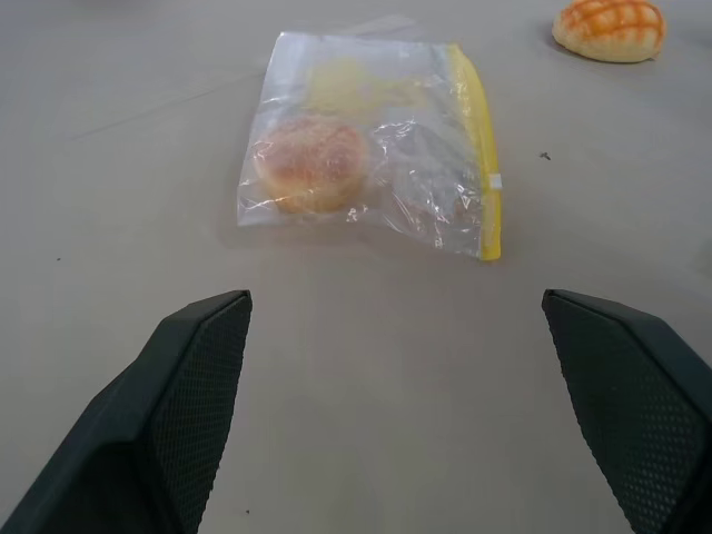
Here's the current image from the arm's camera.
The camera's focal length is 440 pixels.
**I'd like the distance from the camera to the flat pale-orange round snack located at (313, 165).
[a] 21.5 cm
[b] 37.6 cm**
a

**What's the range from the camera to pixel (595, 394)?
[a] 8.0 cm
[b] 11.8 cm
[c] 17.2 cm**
a

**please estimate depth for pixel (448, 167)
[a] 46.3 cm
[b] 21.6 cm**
b

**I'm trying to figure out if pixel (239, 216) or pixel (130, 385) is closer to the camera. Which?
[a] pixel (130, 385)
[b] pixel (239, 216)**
a

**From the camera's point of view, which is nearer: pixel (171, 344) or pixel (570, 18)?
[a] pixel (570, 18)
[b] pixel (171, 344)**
b

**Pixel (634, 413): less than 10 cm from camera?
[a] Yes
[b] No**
a

